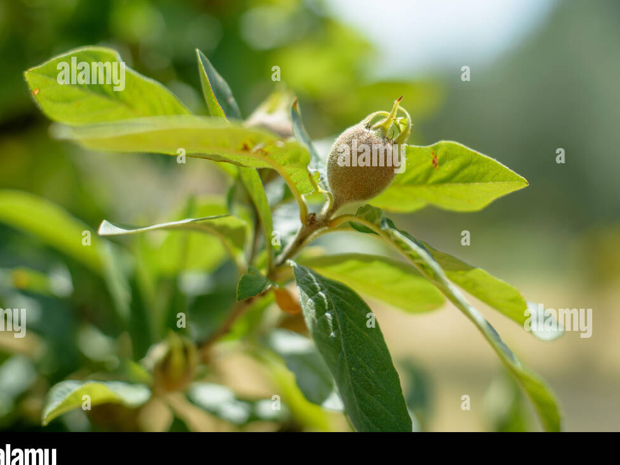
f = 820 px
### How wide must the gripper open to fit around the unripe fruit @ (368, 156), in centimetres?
Approximately 1.7 cm

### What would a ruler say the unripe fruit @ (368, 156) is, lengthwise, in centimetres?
Approximately 3.2 cm

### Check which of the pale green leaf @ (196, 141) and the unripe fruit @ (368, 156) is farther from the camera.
The unripe fruit

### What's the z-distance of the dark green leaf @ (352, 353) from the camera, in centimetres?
Approximately 19.5 cm

